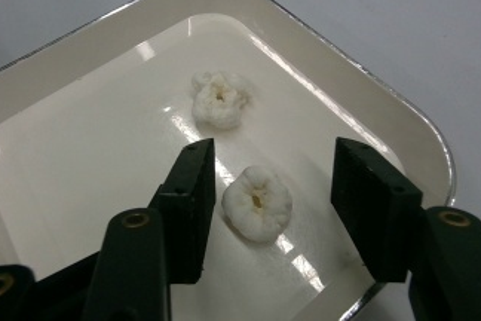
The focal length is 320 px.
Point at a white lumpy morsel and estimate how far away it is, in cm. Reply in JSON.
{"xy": [257, 198], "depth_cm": 10.5}
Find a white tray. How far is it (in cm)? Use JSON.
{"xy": [61, 137], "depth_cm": 13.4}
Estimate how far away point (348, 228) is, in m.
0.085
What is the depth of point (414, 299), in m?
0.066
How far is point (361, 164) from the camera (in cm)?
7.8
